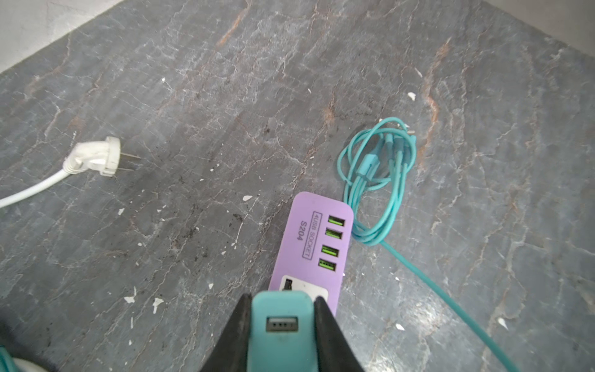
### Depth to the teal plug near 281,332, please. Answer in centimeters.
I'd say 7.7 cm.

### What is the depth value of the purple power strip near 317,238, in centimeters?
15.8 cm, roughly.

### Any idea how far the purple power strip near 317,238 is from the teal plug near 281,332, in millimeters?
Estimated: 86 mm.

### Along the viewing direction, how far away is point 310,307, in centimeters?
About 8.0 cm from the camera.

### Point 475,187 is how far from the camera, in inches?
7.8 in from the camera.

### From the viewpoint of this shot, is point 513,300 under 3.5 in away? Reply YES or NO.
NO

